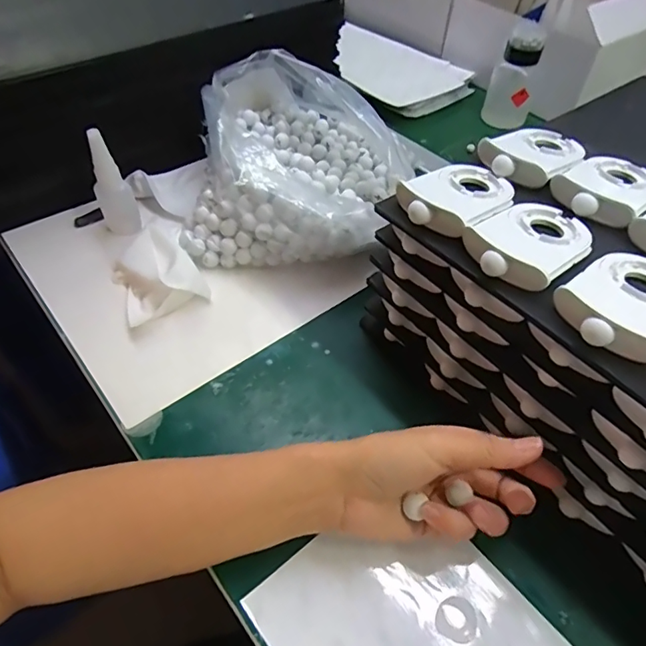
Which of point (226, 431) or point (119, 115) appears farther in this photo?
point (119, 115)

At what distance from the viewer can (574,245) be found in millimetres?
304

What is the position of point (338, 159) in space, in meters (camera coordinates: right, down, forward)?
(0.017, -0.174, 0.526)

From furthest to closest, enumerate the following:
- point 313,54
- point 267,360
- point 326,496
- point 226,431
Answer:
1. point 313,54
2. point 267,360
3. point 226,431
4. point 326,496

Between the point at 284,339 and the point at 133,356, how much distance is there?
5.00 inches

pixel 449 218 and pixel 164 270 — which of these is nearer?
pixel 449 218

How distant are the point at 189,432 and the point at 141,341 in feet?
0.311

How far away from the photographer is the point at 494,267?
28.5 cm

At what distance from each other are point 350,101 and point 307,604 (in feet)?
1.400

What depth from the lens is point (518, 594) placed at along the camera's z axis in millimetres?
309

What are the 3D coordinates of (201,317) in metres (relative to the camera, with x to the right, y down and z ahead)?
(-0.106, -0.004, 0.435)

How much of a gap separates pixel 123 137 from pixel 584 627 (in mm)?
574

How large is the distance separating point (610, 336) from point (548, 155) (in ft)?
0.599

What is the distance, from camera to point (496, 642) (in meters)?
0.289

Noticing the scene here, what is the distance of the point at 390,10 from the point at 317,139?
64.5cm

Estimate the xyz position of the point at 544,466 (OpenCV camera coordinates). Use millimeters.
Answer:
(142, 92, 318)

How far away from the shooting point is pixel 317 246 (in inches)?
17.99

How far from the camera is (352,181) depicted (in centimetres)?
49.5

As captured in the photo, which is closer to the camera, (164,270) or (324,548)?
(324,548)

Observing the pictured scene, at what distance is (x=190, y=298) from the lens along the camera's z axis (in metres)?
0.441

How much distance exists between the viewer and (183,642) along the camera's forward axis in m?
0.444

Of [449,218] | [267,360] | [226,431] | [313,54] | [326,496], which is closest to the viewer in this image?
[326,496]

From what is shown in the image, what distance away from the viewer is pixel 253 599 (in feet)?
0.976
